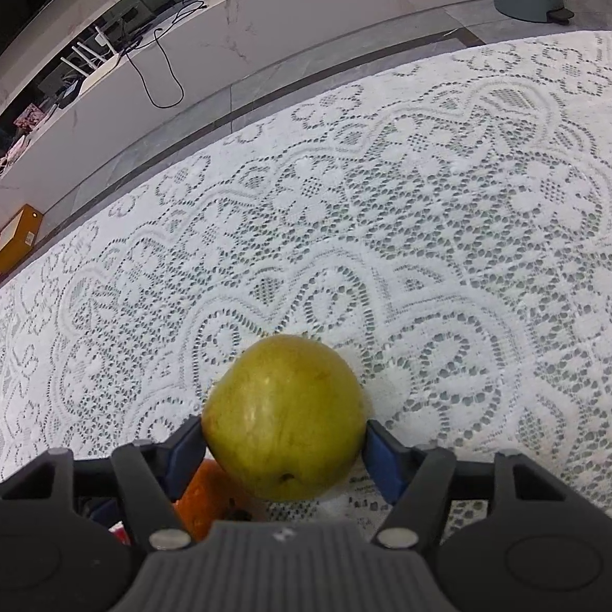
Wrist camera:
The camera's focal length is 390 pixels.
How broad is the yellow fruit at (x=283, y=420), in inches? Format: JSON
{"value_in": 2.1}
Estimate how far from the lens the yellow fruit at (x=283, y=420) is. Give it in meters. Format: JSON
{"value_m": 0.119}
